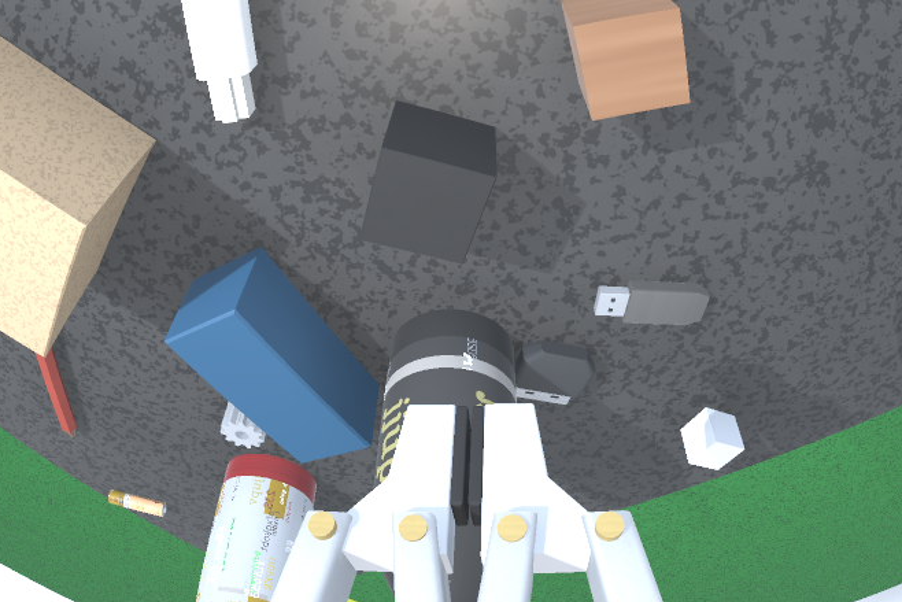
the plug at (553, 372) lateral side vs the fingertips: Right
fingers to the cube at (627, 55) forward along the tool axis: 81 millimeters
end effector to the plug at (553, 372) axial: 95 millimeters
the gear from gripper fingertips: 191 millimeters
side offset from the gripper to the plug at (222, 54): Left 75 millimeters
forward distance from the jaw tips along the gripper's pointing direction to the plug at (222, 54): 92 millimeters
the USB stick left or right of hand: Right
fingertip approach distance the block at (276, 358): 67 millimeters
